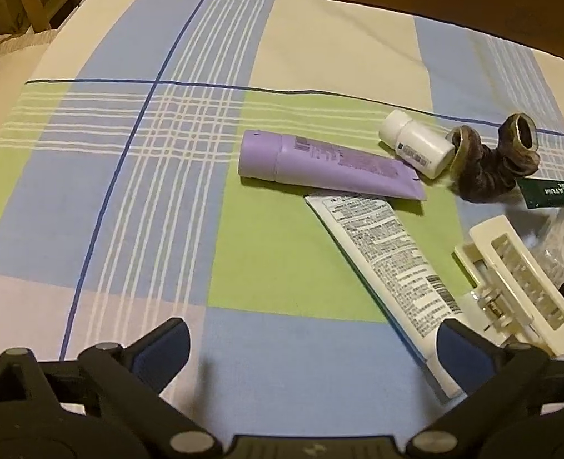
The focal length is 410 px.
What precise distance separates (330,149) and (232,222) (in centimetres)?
7.1

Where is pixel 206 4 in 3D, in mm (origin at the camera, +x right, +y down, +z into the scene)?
(-78, -220, 362)

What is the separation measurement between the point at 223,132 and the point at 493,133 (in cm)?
20.7

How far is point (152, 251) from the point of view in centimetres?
22.1

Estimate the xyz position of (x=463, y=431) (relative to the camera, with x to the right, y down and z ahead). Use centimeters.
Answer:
(3.1, 3.6, 6.1)

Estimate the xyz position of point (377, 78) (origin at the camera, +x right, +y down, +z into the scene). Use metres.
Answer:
(0.076, -0.123, 0.315)

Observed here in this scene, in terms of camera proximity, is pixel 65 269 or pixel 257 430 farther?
pixel 65 269

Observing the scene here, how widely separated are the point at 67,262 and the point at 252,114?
15.7cm

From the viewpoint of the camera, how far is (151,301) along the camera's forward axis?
205 millimetres

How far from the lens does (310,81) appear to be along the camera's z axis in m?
0.31

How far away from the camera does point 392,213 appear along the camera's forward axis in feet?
0.76

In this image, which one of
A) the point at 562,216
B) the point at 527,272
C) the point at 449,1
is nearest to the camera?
the point at 527,272

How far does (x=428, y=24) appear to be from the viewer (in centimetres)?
37.3

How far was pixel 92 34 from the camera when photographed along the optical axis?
0.33 meters

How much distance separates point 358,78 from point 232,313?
0.21 metres

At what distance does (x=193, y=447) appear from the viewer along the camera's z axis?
61mm

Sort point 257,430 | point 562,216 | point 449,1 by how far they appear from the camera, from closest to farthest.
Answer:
point 257,430 → point 562,216 → point 449,1

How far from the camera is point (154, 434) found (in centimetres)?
6.4

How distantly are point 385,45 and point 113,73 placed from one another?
239mm

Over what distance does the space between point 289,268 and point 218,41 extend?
0.724ft

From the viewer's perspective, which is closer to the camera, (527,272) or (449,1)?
(527,272)

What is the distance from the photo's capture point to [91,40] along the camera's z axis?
0.33 m

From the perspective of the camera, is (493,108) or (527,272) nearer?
(527,272)
